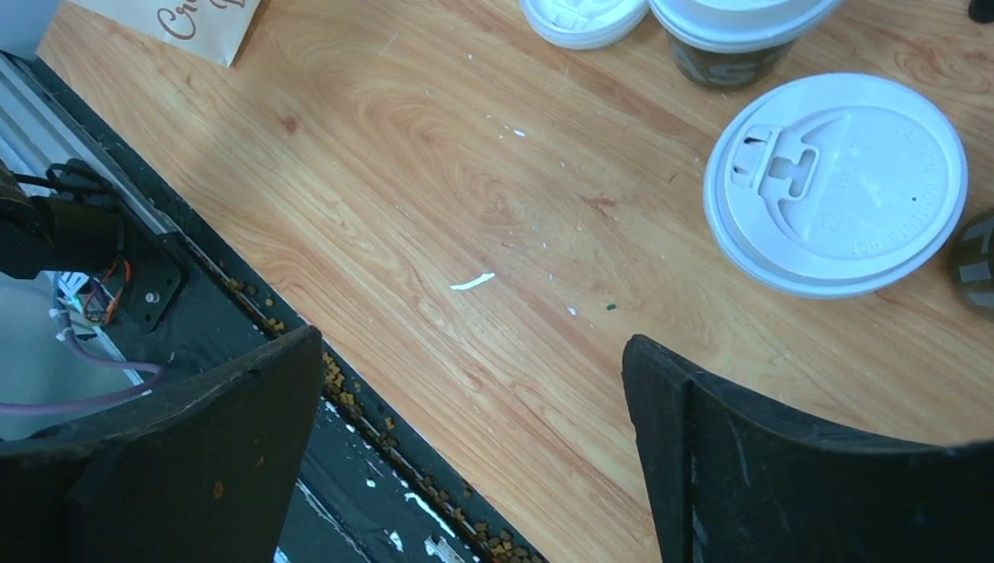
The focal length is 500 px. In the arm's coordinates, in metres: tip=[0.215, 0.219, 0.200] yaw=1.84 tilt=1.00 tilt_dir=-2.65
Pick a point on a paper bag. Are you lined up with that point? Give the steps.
Paper bag: pixel (202, 26)
Spot straight below the gripper: (578, 329)
Error right in the image: about -0.288 m
Error up in the image: about 0.239 m
Image right, in the arm's axes = (cos(yaw), sin(yaw)) = (cos(1.84), sin(1.84)) = (-0.266, 0.964)
Image up, in the arm's axes = (-sin(yaw), cos(yaw)) = (-0.964, -0.266)
Move = error right * image right + error up * image up = -0.288 * (-0.266, 0.964) + 0.239 * (-0.964, -0.266) = (-0.154, -0.341) m
Goal = tip + move = (0.215, 0.219) + (-0.154, -0.341) = (0.061, -0.122) m
Distance to move = sqrt((-0.154)^2 + (-0.341)^2) = 0.374 m
Lined up (within 0.02 m)? 0.374 >= 0.02, so no
